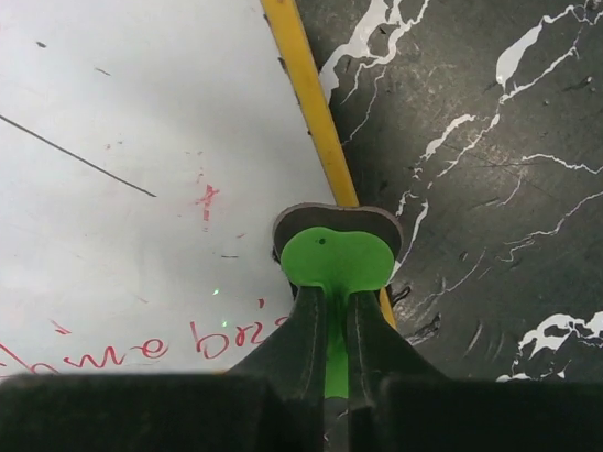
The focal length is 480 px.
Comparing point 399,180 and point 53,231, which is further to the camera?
point 399,180

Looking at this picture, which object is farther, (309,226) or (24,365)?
(24,365)

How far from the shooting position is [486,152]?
0.643 feet

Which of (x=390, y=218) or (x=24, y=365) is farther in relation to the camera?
(x=24, y=365)

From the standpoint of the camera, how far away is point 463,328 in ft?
0.71

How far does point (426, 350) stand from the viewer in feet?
0.73

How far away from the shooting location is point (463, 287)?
21.3 cm

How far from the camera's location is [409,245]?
0.21m

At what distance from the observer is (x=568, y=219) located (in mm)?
198

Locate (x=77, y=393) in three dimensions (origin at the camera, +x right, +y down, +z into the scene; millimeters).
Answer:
(-16, 12, 36)

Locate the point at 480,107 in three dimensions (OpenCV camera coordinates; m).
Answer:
(0.074, -0.049, 0.192)

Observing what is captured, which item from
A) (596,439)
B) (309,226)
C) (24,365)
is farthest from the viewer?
(24,365)

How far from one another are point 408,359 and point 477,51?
0.488 feet

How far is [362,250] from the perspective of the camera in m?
0.13

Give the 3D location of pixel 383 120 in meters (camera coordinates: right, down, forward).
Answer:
(0.035, -0.045, 0.199)

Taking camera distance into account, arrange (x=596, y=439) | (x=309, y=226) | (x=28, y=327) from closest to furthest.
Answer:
(x=596, y=439) < (x=309, y=226) < (x=28, y=327)

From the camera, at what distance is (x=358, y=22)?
0.19 meters

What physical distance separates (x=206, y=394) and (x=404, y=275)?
0.19 m

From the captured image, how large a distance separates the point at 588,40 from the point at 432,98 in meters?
0.07

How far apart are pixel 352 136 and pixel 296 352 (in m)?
0.13

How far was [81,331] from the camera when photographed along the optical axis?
0.19 meters

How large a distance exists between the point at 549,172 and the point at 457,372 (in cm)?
10.3

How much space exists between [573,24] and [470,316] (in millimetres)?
131
